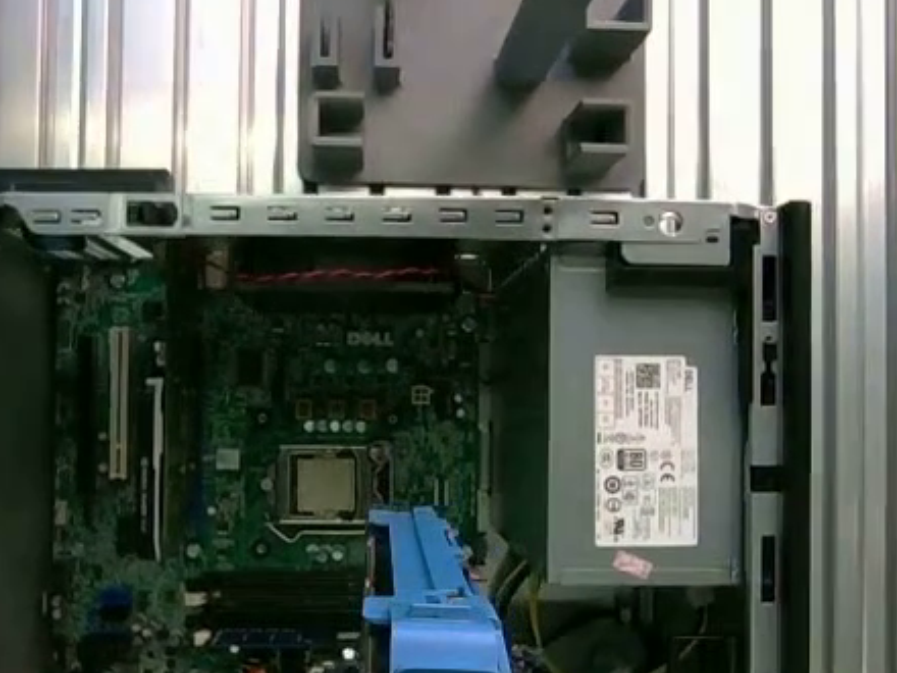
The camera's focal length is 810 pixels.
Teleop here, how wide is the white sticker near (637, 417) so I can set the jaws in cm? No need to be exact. 4
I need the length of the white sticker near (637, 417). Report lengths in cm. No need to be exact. 8
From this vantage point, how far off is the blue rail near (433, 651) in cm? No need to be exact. 13
